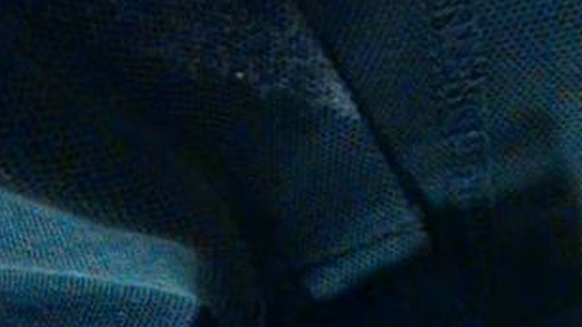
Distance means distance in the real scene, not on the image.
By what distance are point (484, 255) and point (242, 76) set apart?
0.158 ft

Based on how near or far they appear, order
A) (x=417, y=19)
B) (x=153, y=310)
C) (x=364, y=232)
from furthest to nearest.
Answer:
(x=153, y=310) → (x=364, y=232) → (x=417, y=19)

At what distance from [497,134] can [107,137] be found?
2.06 inches

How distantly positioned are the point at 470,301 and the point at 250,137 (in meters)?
0.045

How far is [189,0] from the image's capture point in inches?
2.86

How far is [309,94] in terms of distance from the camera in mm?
83

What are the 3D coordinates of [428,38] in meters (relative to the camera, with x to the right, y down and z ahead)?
(0.017, -0.015, 0.076)

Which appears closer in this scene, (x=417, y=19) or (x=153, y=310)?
(x=417, y=19)

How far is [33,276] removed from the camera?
117 mm

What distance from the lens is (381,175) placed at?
3.62 inches

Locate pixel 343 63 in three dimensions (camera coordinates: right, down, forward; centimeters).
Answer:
(0.7, -1.3, 8.0)

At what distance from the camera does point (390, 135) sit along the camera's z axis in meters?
0.087

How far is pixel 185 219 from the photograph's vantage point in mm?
89

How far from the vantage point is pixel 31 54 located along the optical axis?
0.239 ft

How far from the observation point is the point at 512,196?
93 millimetres

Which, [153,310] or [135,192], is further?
[153,310]

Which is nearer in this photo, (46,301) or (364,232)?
(364,232)

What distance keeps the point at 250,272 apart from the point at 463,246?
3.4cm

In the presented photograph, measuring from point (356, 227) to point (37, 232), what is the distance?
52mm

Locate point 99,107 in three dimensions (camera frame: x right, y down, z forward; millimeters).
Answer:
(-25, -7, 79)

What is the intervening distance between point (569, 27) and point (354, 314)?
2.31 inches

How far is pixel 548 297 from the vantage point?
3.95 inches

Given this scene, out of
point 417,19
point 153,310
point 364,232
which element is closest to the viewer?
point 417,19
